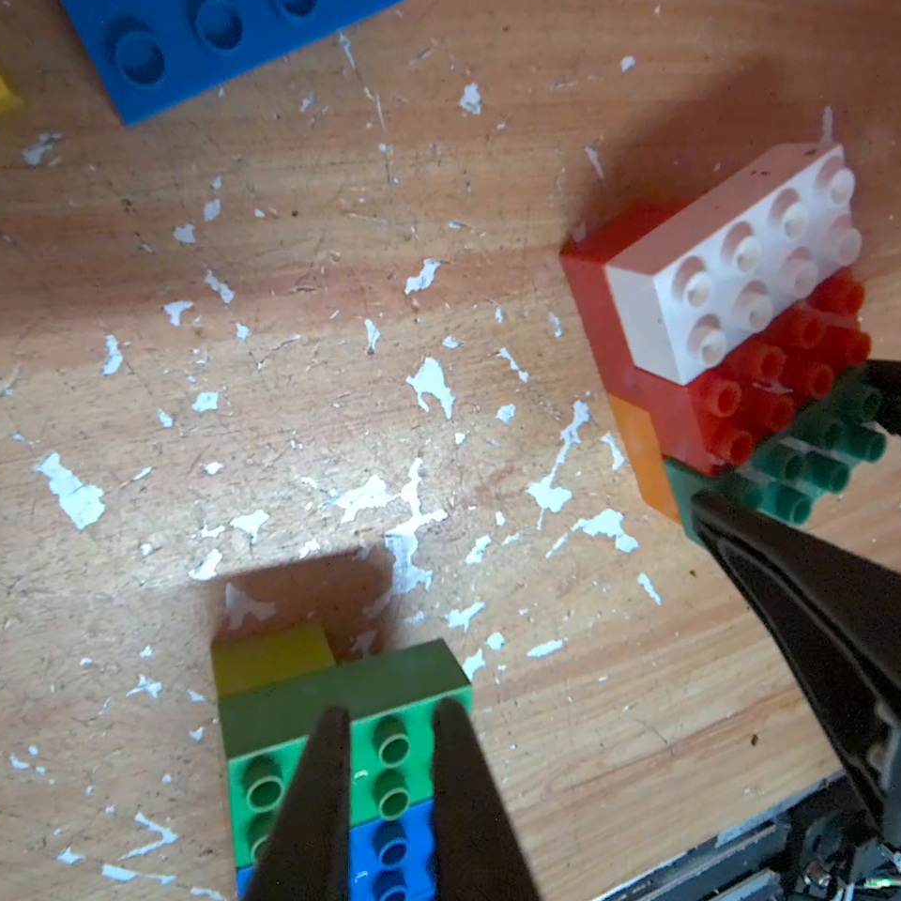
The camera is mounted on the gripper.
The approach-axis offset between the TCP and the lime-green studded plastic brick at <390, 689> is 0.050 m.
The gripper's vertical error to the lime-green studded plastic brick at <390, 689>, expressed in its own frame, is 0.053 m down.
